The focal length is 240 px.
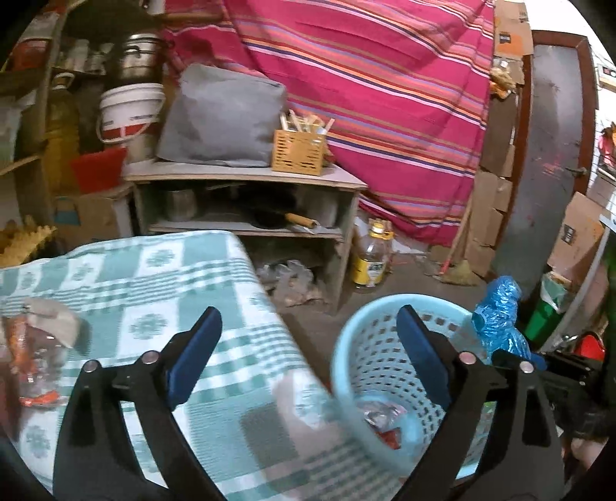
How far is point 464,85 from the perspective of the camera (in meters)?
0.903

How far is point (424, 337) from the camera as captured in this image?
0.268ft

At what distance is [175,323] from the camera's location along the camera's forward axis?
0.779ft

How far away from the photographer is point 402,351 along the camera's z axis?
1.098ft

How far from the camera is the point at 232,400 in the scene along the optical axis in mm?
171

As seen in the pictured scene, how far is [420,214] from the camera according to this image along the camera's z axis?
49.96 inches

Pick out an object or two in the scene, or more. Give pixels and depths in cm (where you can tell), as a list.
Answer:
- light blue basket [346, 362]: 19.9 cm
- green checked tablecloth [162, 293]: 27.8 cm
- broom [459, 269]: 130.1 cm
- brown paper wad [50, 319]

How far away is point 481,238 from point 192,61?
2.001 m

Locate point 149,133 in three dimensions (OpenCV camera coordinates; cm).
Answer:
(-64.1, -45.1, 72.2)

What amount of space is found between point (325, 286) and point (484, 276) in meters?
1.216

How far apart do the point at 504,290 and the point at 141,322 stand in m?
0.408

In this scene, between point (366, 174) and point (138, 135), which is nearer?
point (138, 135)

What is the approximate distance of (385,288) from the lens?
1197mm

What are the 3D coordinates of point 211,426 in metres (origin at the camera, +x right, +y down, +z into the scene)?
(-0.081, 0.151, 0.143)

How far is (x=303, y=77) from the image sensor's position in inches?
32.54

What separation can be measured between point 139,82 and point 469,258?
2.073 m

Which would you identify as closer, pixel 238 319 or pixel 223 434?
pixel 223 434

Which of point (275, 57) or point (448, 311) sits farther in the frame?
point (275, 57)
